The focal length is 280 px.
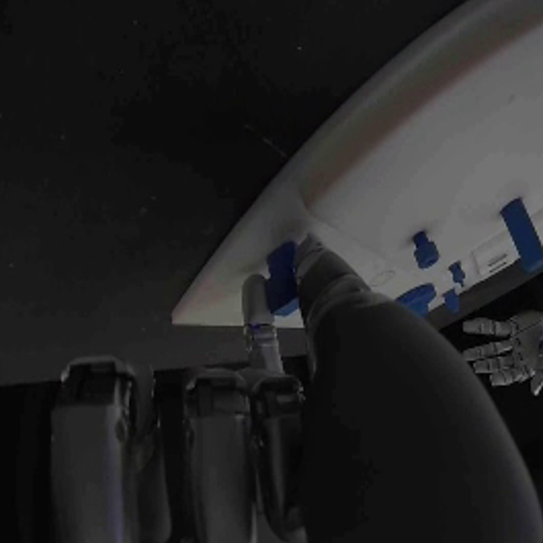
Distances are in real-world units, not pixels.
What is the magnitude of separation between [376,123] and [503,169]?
0.261 feet

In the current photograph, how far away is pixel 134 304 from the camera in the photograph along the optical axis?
159 mm

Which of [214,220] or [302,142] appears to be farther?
[214,220]

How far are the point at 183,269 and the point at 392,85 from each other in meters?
0.120

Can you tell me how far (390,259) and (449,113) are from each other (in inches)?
3.62

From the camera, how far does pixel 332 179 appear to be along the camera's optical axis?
9.6 cm

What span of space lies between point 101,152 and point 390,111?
96 millimetres

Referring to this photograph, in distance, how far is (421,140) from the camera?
8.4cm

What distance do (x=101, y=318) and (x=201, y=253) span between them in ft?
0.256

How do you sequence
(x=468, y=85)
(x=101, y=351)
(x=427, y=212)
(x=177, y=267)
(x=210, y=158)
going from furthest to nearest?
1. (x=101, y=351)
2. (x=177, y=267)
3. (x=427, y=212)
4. (x=210, y=158)
5. (x=468, y=85)

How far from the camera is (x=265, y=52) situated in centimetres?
7.6

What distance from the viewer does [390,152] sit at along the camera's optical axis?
0.087m

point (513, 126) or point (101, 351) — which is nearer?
point (513, 126)

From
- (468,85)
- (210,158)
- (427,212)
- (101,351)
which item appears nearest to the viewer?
(468,85)

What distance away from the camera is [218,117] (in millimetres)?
90

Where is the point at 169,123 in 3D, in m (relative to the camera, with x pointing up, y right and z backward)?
(0.040, -0.034, -0.087)

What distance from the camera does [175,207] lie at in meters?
0.116

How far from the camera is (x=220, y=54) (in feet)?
0.243

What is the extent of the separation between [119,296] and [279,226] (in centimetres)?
9.6

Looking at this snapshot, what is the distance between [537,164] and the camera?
10.4 centimetres

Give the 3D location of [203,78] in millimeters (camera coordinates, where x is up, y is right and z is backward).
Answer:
(47, -22, -79)

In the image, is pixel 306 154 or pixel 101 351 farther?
pixel 101 351

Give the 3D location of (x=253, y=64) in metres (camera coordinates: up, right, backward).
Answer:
(0.051, -0.007, -0.079)
